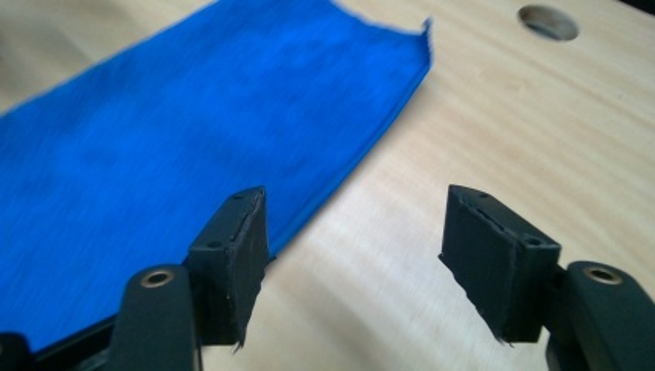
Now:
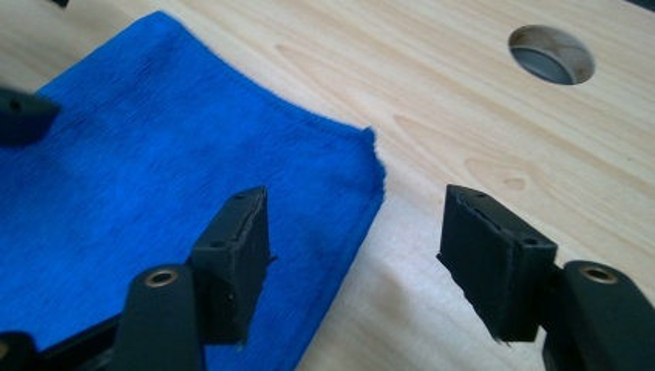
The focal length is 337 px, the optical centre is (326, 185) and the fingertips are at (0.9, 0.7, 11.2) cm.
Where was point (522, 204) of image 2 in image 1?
[518, 99]
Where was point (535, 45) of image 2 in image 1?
[539, 21]
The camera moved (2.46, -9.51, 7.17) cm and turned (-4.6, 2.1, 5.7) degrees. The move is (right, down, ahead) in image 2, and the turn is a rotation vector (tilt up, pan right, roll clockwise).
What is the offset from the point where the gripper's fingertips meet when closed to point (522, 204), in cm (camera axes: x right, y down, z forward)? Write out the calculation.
In image 1: (518, 99)
Lens distortion: small
Corrected for the turn = (518, 99) rotated by (4.6, -2.1, -5.7) degrees = (496, 53)
Shift in y = 53 − 204 = -151 px
Pixels from centre = 53 − 185 = -132 px
Depth = (focal length × move down − pixels from centre × move ahead) ÷ shift = (337 × (-9.51) − (-132) × 7.17) ÷ (-151) = (-3204.87 − (-946.44)) ÷ (-151) = -2258.43 ÷ (-151) = 15.0 cm
Right of the camera = (x − centre x) × depth ÷ focal length = (522 − 326) × 15.0 ÷ 337 = 8.7 cm
Down from the camera = (y − centre y) × depth ÷ focal length = (204 − 185) × 15.0 ÷ 337 = 0.8 cm
Offset = (right, down, depth) − fingertips = (8.7, 0.8, 15.0) − (0.9, 0.7, 11.2) = (7.8, 0.1, 3.8) cm
Would the fingertips close on that exact spot? no
